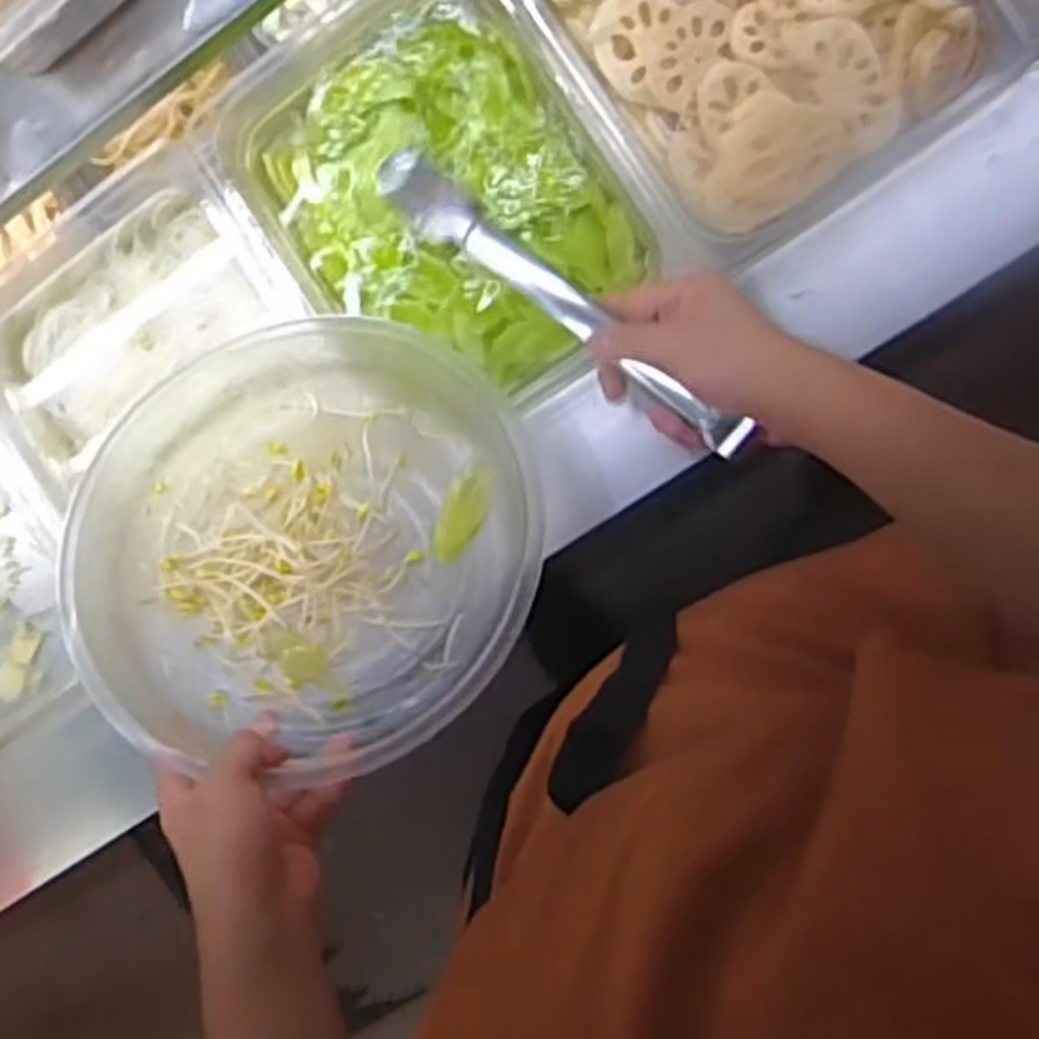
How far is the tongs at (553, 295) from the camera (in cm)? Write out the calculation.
Opposite edges: (384, 165), (738, 450)
Physical span ~ 27.5 cm
Apparent span = sqrt((738 - 384)**2 + (450 - 165)**2) = 454 px
Focal length ~ 1070 px
Distance from the camera = focal length * physical span / apparent span = 1070 * 27.5 / 454 = 64.8 cm
